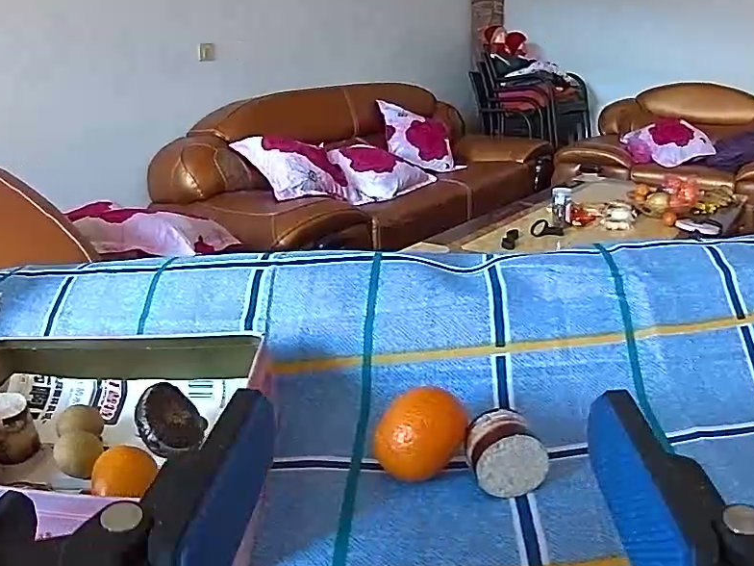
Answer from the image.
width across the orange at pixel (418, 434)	35 millimetres
